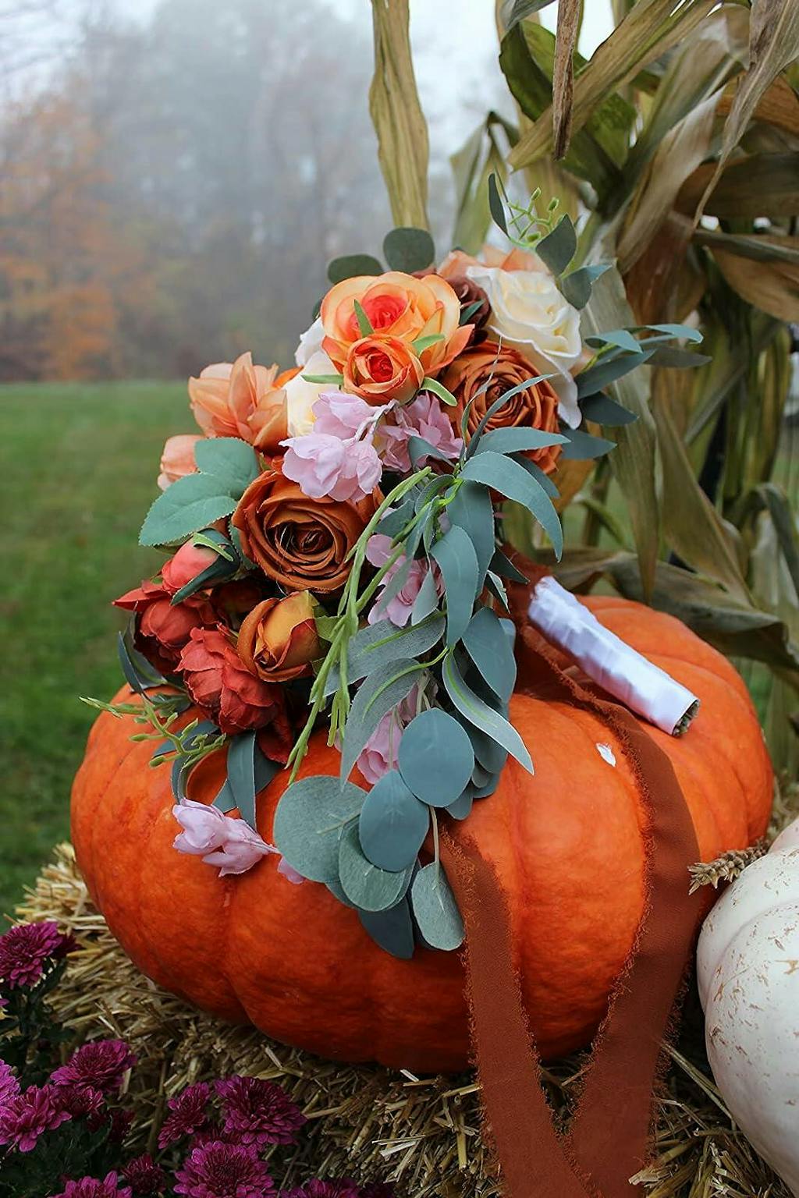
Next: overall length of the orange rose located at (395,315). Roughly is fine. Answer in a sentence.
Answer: The span of the orange rose located at (395,315) along its longest direction is 3 inches.
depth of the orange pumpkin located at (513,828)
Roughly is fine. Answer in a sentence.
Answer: Looking through the camera, the orange pumpkin located at (513,828) is about 33 inches away.
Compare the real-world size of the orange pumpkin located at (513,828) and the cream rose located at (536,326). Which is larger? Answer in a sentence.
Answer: When sizing up the orange pumpkin located at (513,828) and the cream rose located at (536,326), the larger one is the orange pumpkin.
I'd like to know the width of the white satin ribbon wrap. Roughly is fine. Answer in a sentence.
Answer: The true width of the white satin ribbon wrap is 1 inch.
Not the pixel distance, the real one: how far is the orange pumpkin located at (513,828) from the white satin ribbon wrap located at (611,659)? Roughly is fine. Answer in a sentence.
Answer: The estimated distance from the white satin ribbon wrap located at (611,659) to the orange pumpkin located at (513,828) is 5 inches.
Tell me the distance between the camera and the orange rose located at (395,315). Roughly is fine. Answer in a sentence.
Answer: The orange rose located at (395,315) has a depth from the camera of 34 inches.
